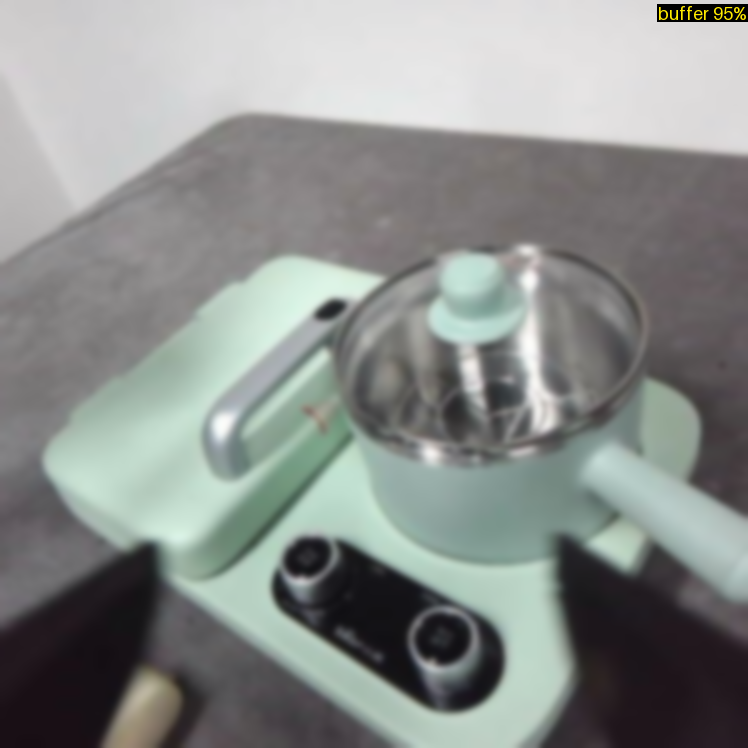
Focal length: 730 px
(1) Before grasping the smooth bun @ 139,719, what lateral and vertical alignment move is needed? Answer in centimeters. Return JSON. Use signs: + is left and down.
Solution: {"left_cm": 11.3, "down_cm": 23.1}
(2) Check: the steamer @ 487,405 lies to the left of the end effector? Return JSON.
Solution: {"estimate": false}
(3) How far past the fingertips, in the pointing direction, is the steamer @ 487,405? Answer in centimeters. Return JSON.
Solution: {"estimate_cm": 25.3}
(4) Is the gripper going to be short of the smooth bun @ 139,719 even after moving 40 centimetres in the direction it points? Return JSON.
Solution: {"estimate": false}
